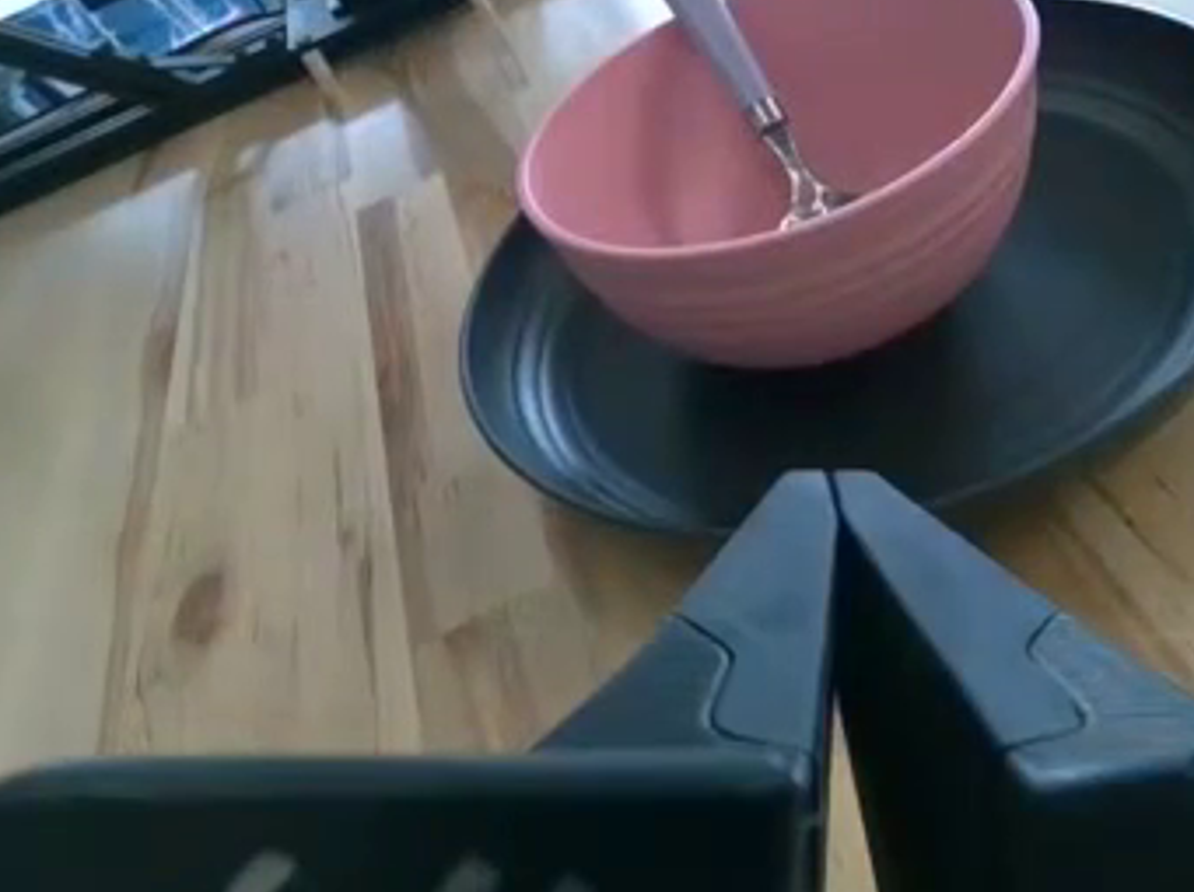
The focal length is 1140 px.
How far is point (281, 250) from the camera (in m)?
0.53
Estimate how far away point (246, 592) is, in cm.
35.2
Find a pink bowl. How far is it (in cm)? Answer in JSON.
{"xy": [894, 40], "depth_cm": 35.7}
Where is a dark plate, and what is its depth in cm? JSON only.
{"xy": [1104, 316], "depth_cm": 31.4}
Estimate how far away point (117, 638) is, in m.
0.35
